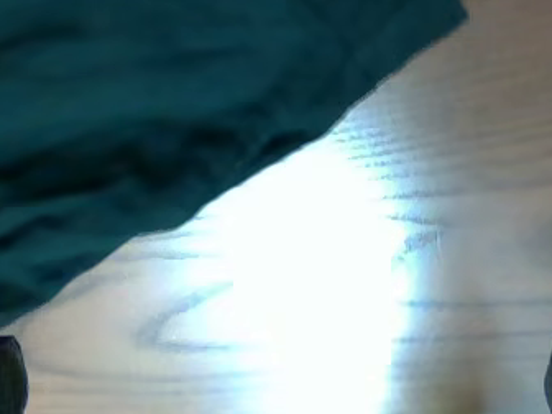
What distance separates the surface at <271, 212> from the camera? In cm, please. around 27.5 cm
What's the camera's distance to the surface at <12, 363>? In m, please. around 0.096 m
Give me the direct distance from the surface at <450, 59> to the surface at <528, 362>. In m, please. around 0.176 m
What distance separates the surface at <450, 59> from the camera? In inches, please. around 9.0 in
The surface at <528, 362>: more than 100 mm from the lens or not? yes
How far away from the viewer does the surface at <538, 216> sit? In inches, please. around 10.1 in
